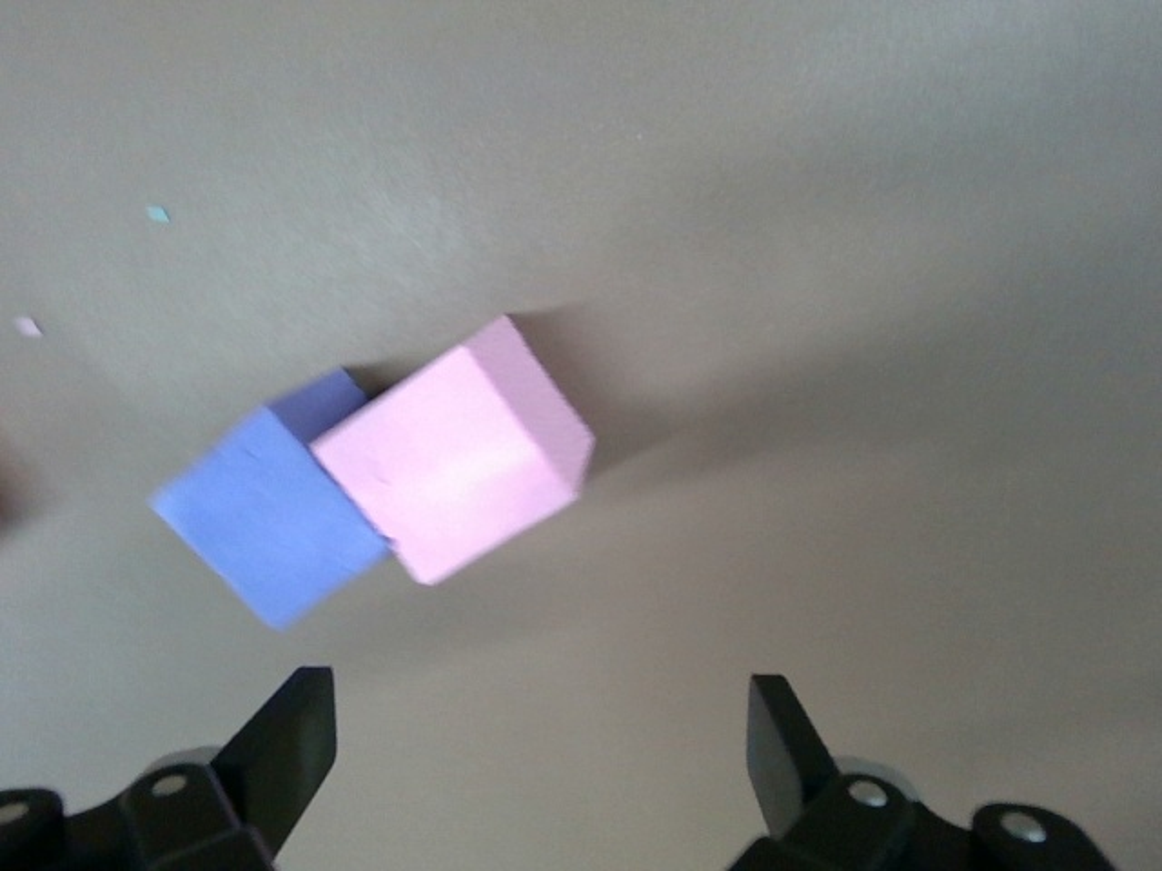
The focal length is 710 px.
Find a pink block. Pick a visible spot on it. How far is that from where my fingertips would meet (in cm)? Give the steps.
Where the fingertips would meet: pixel (542, 709), depth ≈ 16.4 cm
Pink block: pixel (465, 454), depth ≈ 22.1 cm
Ahead = object depth - fingertip depth = 22.1 - 16.4 = 5.7 cm
Right of the fingertips ≈ -2.8 cm
Down from the fingertips ≈ -5.9 cm
Total distance = √(ahead² + right² + down²) = √(5.7² + (-2.8)² + (-5.9)²) = 8.7 cm
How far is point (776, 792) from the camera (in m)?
0.13
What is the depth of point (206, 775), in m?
0.11
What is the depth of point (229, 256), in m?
0.27
